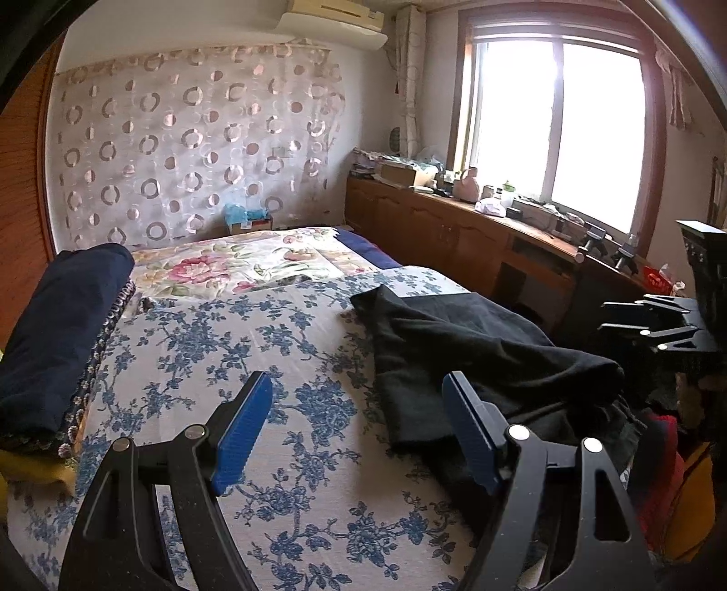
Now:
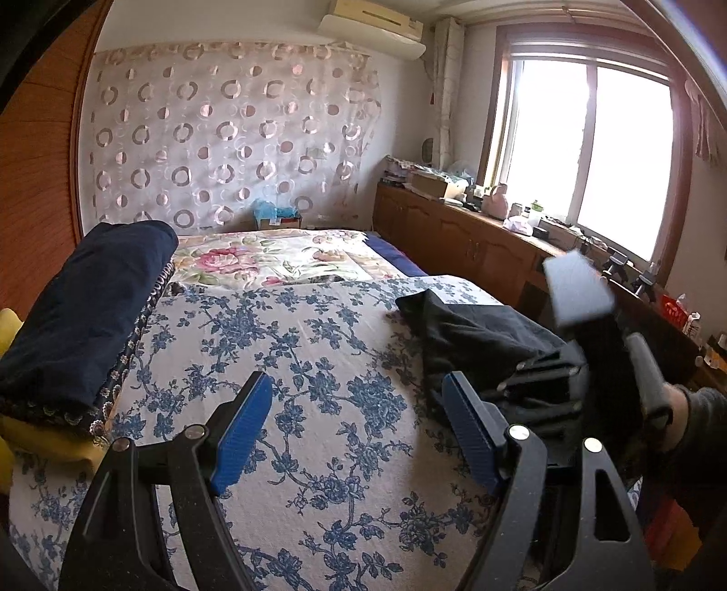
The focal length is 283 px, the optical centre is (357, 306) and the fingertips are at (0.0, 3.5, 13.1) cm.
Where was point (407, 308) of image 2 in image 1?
[361, 306]
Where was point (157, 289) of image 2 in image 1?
[115, 311]
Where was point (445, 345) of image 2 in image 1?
[397, 342]
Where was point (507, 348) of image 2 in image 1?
[463, 339]
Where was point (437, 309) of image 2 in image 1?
[389, 304]
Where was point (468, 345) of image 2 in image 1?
[422, 340]
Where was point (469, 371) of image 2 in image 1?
[425, 367]
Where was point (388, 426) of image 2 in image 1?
[336, 433]
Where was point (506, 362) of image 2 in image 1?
[464, 355]
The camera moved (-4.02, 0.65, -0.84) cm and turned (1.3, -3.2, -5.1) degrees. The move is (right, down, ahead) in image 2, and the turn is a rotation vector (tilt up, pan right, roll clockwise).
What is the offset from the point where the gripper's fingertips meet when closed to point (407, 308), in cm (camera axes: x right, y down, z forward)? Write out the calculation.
Match in image 1: (361, 306)
Lens distortion: small
Without the rotation = (361, 306) rotated by (-1.3, 3.2, 5.1) degrees = (377, 313)
Shift in x = 377 − 407 = -30 px
Pixels from centre = 377 − 357 = 20 px
Depth = (focal length × move right − pixels from centre × move ahead) / shift = (283 × (-4.02) − 20 × (-0.84)) / (-30) = (-1137.66 − (-16.8)) / (-30) = -1120.86 / (-30) = 37.4 cm
Right of the camera = (x − centre x) × depth / focal length = (407 − 357) × 37.4 / 283 = 6.6 cm
Down from the camera = (y − centre y) × depth / focal length = (308 − 306) × 37.4 / 283 = 0.3 cm
Offset = (right, down, depth) − fingertips = (6.6, 0.3, 37.4) − (0.0, 3.5, 13.1) = (6.6, -3.2, 24.3) cm
Between the fingers? no
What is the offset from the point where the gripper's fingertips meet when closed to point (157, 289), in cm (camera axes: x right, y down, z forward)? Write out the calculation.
Match in image 1: (115, 311)
Lens distortion: too large to triangulate
Estimated depth ≈ 26.0 cm
Right of the camera ≈ -22.6 cm
Down from the camera ≈ -1.9 cm
Offset = (right, down, depth) − fingertips = (-22.6, -1.9, 26.0) − (0.0, 3.5, 13.1) = (-22.6, -5.4, 12.9) cm
Between the fingers? no
